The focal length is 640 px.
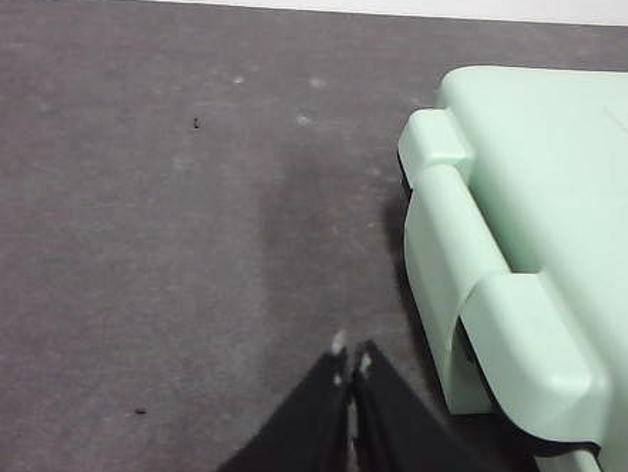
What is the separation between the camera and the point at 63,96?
0.472 m

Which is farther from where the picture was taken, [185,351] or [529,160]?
[185,351]

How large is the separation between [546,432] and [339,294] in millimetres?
150

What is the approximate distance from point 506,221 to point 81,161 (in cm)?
26.9

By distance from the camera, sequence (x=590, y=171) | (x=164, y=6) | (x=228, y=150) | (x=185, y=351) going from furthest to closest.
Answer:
(x=164, y=6) → (x=228, y=150) → (x=185, y=351) → (x=590, y=171)

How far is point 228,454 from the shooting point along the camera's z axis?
9.56 inches

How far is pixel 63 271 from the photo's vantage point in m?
0.318

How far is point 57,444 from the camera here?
24.4 centimetres

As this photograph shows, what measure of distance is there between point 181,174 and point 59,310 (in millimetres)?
124

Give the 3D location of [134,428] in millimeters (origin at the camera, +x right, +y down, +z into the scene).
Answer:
(-67, 72, 250)

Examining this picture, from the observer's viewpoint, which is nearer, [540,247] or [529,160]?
[540,247]

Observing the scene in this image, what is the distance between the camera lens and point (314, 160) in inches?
16.54

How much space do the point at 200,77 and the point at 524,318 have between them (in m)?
0.391

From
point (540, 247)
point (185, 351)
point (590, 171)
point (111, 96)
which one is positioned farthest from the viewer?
point (111, 96)

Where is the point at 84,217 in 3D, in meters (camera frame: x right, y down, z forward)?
(-0.122, -0.010, 0.354)

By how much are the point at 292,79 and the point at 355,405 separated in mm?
450

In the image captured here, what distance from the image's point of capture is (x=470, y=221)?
240 mm

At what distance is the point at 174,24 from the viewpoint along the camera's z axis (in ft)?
2.015

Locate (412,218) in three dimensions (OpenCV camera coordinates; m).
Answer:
(0.043, -0.008, 0.283)

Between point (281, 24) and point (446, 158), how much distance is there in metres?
0.412

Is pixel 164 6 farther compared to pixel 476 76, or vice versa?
pixel 164 6

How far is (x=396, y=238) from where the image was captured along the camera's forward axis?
356 millimetres

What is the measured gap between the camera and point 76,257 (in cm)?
32.8
